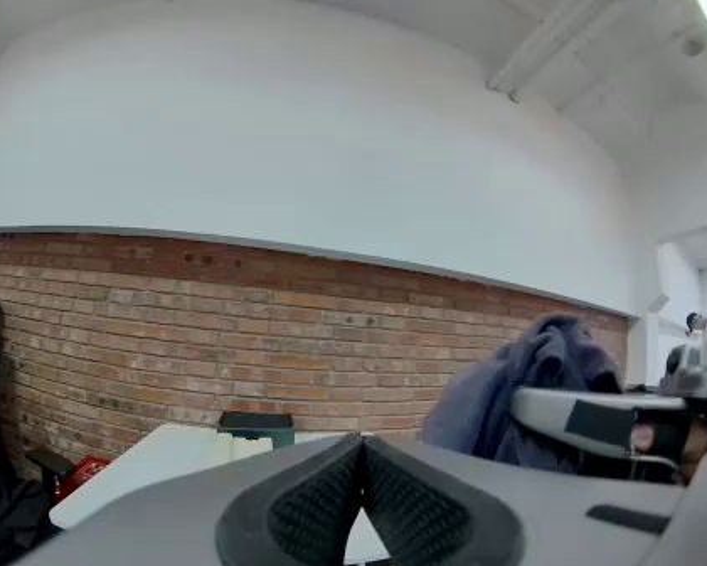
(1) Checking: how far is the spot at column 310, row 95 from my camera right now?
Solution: around 99.9 cm
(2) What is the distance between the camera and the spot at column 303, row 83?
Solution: around 100.5 cm
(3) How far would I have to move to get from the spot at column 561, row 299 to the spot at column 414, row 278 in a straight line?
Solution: around 94.3 cm
